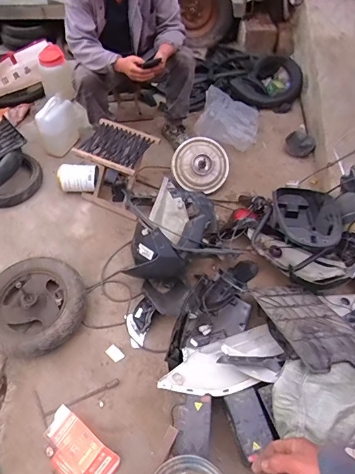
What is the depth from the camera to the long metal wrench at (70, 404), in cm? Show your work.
Edges: (34, 395), (120, 381)
Real size across the view: about 31.1 cm
Apparent size = sqrt((120 - 34)^2 + (395 - 381)^2) = 87 px
Focal length: about 390 px
Distance from the camera = focal length * real size / apparent size = 390 * 31.1 / 87 = 139.4 cm
